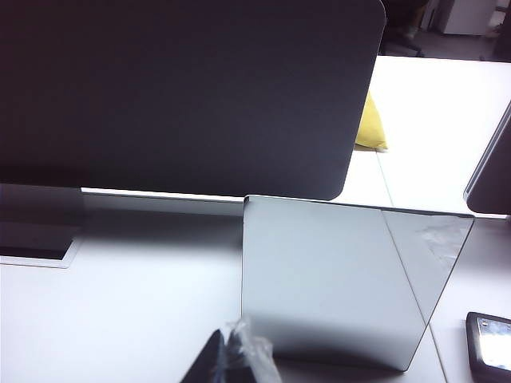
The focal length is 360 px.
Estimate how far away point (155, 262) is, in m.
0.54
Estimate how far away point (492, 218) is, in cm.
63.0
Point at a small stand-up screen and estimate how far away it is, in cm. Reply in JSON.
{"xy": [327, 279], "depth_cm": 35.0}
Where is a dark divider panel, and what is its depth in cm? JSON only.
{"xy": [184, 88], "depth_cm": 48.5}
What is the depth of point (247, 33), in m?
0.43
